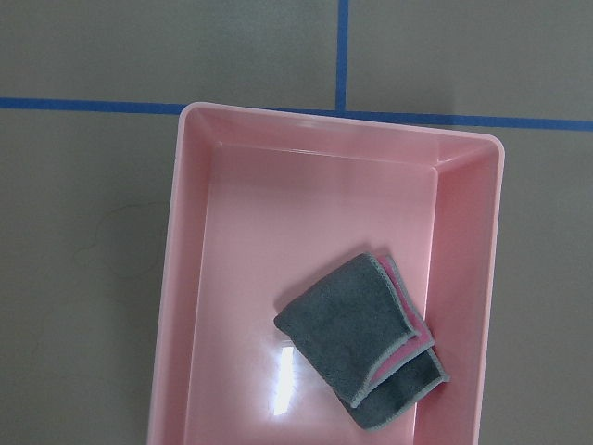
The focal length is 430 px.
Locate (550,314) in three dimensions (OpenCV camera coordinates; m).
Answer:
(0.257, 0.095, 0.434)

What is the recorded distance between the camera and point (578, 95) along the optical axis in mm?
436

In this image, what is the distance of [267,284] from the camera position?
41.6 centimetres

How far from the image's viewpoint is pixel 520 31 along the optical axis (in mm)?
432

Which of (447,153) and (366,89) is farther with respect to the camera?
(366,89)

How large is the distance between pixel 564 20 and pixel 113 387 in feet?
1.897

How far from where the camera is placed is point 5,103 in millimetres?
404

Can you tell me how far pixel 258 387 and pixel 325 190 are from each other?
20.2 centimetres

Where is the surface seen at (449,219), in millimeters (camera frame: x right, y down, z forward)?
(141, -2, 397)

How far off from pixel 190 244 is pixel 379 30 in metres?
0.277

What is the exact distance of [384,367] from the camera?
0.388m

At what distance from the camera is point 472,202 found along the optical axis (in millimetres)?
361

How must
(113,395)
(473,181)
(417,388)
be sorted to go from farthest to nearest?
(113,395), (417,388), (473,181)

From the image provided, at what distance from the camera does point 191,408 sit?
411 mm

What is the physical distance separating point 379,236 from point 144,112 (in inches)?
10.14

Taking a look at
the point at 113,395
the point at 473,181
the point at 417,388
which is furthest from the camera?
the point at 113,395

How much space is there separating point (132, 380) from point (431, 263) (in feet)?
1.019

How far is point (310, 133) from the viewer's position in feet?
1.175

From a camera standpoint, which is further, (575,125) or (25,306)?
(575,125)

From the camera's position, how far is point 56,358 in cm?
40.6

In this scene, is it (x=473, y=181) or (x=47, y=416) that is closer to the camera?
(x=473, y=181)

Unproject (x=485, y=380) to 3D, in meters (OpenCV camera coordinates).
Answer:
(0.189, 0.160, 0.430)

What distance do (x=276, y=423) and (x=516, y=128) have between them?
377 mm
